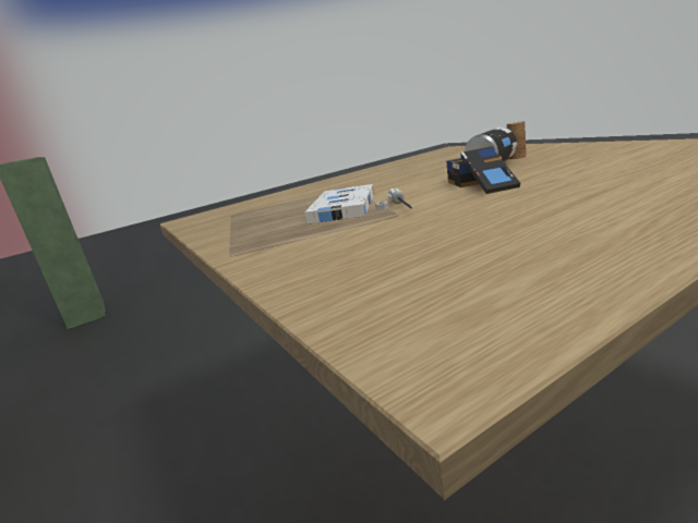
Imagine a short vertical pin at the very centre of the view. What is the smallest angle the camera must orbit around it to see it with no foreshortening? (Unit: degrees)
approx. 19 deg
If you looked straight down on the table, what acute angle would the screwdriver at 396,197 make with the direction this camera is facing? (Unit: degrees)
approx. 4 deg
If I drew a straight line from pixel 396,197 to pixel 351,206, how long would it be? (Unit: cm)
approx. 8.8 centimeters
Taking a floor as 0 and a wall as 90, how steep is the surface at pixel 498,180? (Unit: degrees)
approx. 27 deg
